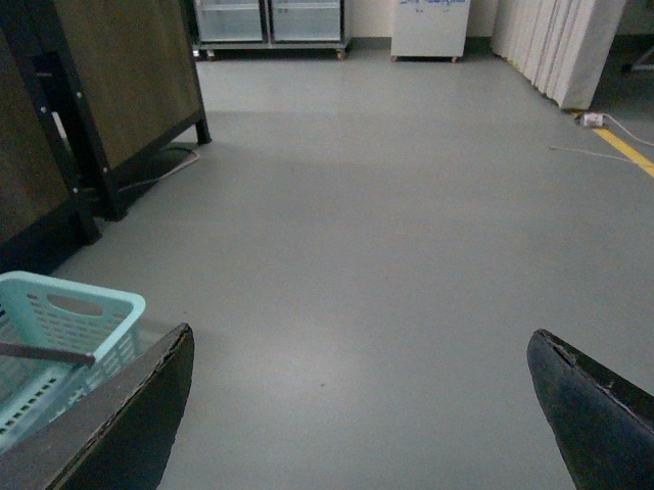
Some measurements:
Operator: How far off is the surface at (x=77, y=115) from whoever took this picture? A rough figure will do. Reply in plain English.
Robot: The depth at the surface at (x=77, y=115) is 1014 mm.
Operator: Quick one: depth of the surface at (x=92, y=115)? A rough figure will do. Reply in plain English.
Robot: In camera coordinates, the surface at (x=92, y=115) has a depth of 1048 mm.
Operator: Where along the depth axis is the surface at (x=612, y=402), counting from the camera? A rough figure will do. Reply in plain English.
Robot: The surface at (x=612, y=402) sits 74 mm from the camera.
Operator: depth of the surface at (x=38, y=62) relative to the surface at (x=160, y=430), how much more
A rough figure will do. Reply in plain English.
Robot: Along the viewing axis, the surface at (x=38, y=62) lies beyond the surface at (x=160, y=430) by 872 mm.
